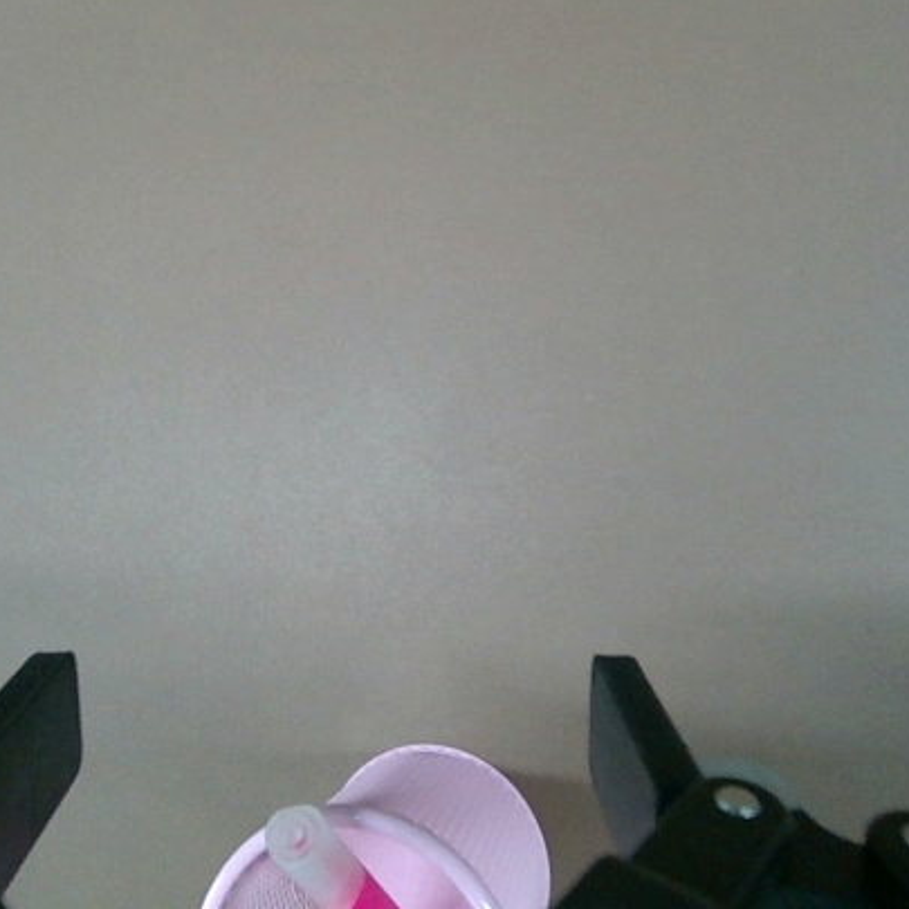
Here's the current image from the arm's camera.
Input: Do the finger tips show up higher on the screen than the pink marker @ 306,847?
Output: Yes.
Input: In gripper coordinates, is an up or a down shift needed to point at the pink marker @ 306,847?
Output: Down.
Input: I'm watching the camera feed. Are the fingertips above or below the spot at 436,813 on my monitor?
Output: Above.
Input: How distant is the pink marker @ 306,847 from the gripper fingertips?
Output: About 6.8 centimetres.
